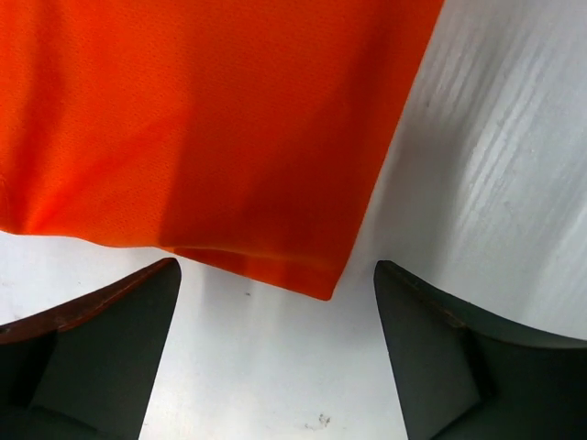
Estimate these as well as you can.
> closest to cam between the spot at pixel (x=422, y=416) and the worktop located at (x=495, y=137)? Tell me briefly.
The spot at pixel (x=422, y=416), by the look of it.
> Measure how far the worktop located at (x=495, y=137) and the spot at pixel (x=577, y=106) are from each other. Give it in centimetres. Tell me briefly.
roughly 2.4 cm
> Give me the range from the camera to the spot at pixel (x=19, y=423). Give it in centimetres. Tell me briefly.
Roughly 6.6 cm.
